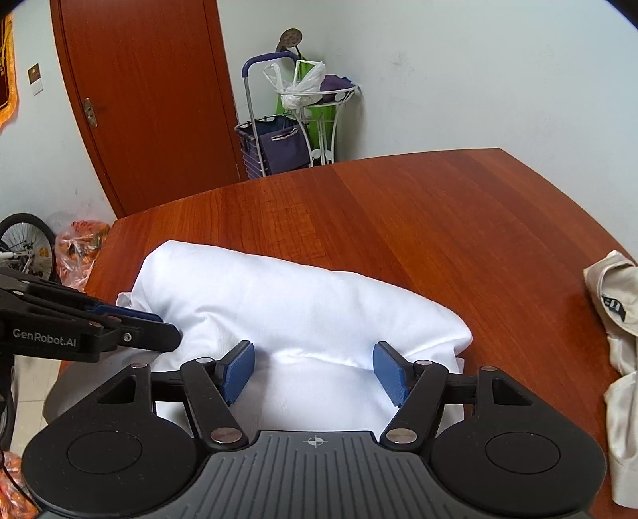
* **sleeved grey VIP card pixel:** No sleeved grey VIP card visible.
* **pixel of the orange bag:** <77, 247>
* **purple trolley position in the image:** <275, 143>
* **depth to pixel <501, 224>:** 27.1 centimeters.
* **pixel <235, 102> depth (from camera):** 140.5 centimeters.
